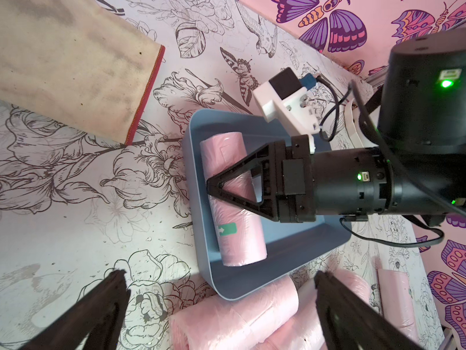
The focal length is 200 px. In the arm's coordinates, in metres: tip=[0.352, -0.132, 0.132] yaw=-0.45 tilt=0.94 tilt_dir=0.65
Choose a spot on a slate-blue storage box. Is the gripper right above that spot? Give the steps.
Slate-blue storage box: at (301, 242)
Where the gripper would land: (157, 263)
Gap right in the image ≈ 0.210 m
Gap up in the image ≈ 0.018 m
Image right, in the arm's axes = (cos(yaw), sin(yaw)) = (cos(-0.45), sin(-0.45)) = (0.900, -0.435)
Image up, in the arm's axes = (-sin(yaw), cos(yaw)) = (0.435, 0.900)
Move = gap right * image right + gap up * image up = 0.210 * (0.900, -0.435) + 0.018 * (0.435, 0.900) = (0.197, -0.075) m
New position = tip + move = (0.352, -0.132) + (0.197, -0.075) = (0.549, -0.207) m
Length of the move = sqrt(0.197^2 + (-0.075)^2) = 0.211 m
Lined up (within 0.02 m)? 0.211 >= 0.02, so no
